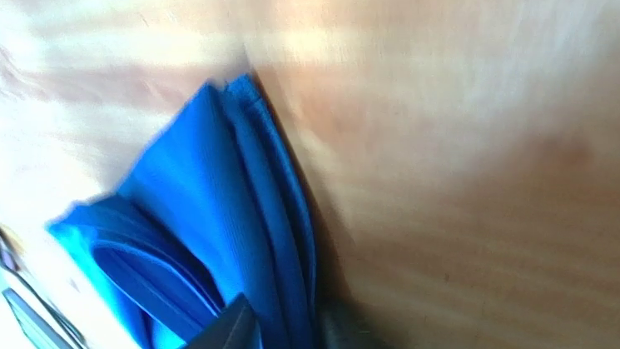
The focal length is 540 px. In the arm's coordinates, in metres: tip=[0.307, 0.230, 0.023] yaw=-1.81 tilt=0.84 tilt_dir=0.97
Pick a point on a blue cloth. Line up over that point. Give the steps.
Blue cloth: at (194, 238)
Spot straight below the gripper: (315, 290)
Gap right in the image ~ -0.040 m
Gap up in the image ~ 0.005 m
Image right, in the arm's axes = (cos(yaw), sin(yaw)) = (cos(-1.81), sin(-1.81)) = (-0.237, -0.972)
Image up, in the arm's axes = (-sin(yaw), cos(yaw)) = (0.972, -0.237)
Move = gap right * image right + gap up * image up = -0.040 * (-0.237, -0.972) + 0.005 * (0.972, -0.237) = (0.014, 0.038) m
Target = tip + move = (0.307, 0.230) + (0.014, 0.038) = (0.321, 0.268) m
Distance to move = sqrt(0.014**2 + 0.038**2) = 0.040 m
Already lined up (within 0.02 m)? 0.040 >= 0.02, so no
